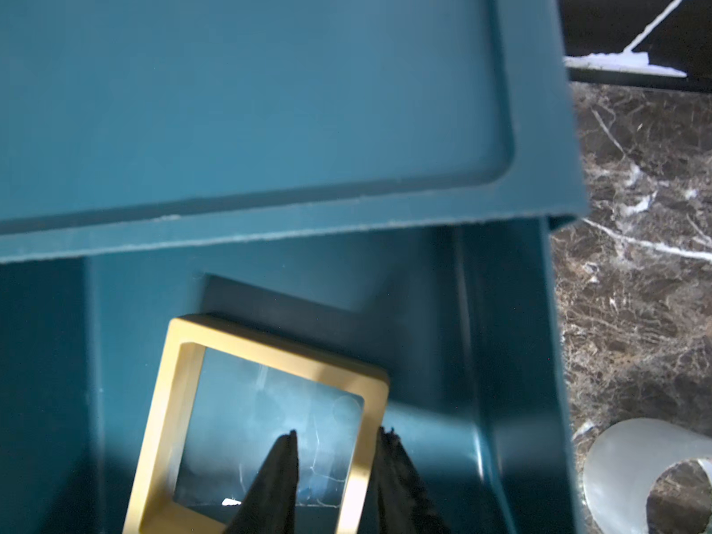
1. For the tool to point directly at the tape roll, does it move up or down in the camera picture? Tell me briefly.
Down, in the image.
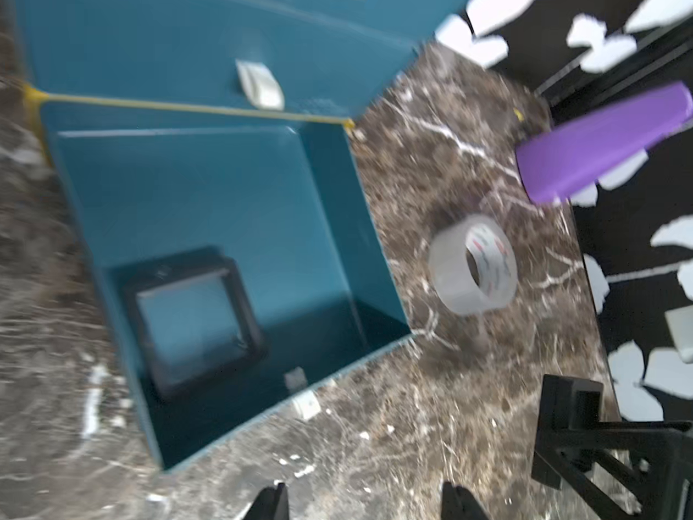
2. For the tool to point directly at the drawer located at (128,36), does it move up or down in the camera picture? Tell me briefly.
Up, in the image.
